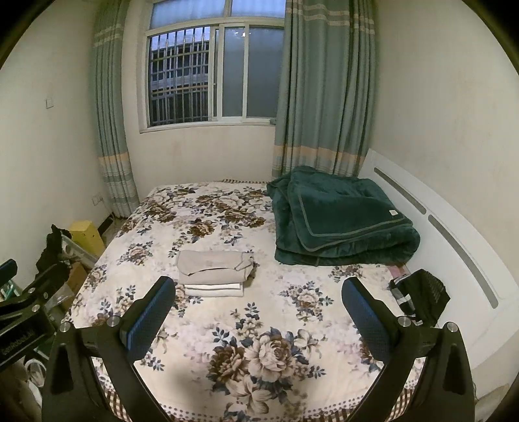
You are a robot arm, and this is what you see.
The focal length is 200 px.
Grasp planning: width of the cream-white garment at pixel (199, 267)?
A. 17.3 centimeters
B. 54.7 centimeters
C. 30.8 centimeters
A
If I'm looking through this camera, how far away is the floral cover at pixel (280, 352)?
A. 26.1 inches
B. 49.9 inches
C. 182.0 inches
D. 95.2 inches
A
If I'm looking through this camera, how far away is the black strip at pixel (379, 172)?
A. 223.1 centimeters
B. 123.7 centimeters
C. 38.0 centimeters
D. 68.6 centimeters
B
